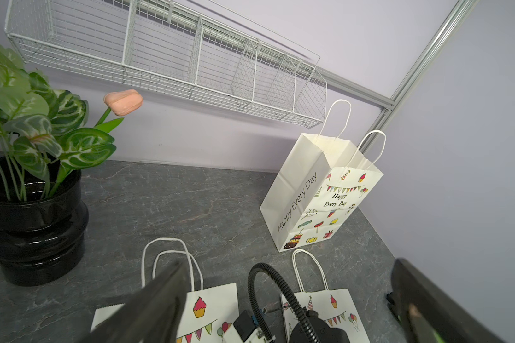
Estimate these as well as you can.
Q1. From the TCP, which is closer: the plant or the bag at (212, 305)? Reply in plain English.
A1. Among the plant and the bag at (212, 305), the end effector's fingertips are closer to the plant.

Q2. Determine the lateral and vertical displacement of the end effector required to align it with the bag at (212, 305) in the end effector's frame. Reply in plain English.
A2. To center the bag at (212, 305) on the tool axis, the gripper moves 12.8 cm left and 30.7 cm down.

